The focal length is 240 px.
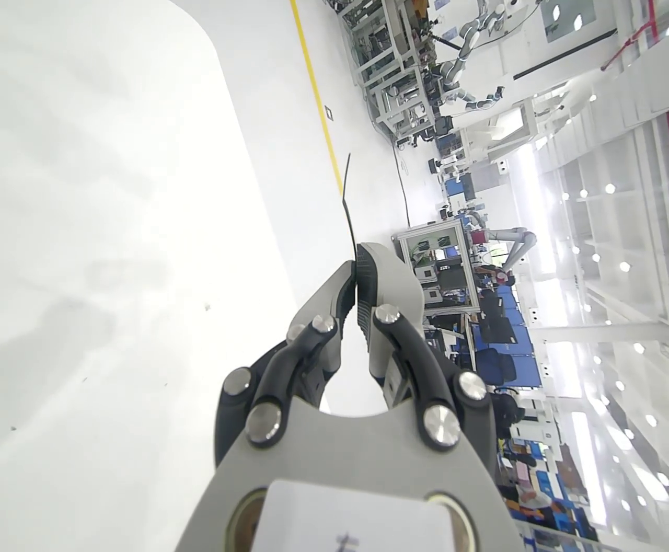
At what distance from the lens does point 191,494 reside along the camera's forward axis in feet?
0.989

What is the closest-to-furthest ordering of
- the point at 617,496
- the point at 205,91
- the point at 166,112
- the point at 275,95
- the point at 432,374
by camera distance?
the point at 432,374, the point at 166,112, the point at 205,91, the point at 275,95, the point at 617,496

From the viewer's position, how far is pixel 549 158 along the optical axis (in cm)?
577.3

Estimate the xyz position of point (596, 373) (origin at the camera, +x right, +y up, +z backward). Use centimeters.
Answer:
(546.2, -261.0, -526.3)

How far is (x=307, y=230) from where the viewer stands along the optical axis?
68.90 inches

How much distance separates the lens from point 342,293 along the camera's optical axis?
0.103 metres

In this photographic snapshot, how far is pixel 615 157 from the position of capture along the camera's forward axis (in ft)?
15.399

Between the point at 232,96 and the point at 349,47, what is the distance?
2.795 metres

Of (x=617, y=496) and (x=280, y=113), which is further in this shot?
(x=617, y=496)

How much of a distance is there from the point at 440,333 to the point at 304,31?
366.4 centimetres

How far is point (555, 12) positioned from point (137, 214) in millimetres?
7131

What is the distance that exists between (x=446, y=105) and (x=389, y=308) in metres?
4.975

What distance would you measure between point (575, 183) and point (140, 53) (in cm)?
770.3

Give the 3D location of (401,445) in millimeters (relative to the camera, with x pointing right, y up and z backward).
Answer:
(11, -45, -56)

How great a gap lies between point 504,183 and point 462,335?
16.095 ft

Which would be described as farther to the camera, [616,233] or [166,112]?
[616,233]

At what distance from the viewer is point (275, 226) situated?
4.861ft

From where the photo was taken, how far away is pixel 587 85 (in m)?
4.755

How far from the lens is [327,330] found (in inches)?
3.31

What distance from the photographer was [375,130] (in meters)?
3.588

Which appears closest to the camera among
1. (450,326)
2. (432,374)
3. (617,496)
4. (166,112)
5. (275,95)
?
(432,374)

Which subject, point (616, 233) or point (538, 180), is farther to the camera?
point (538, 180)

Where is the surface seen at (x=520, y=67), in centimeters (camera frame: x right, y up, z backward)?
(338.3, 389.1, -474.1)
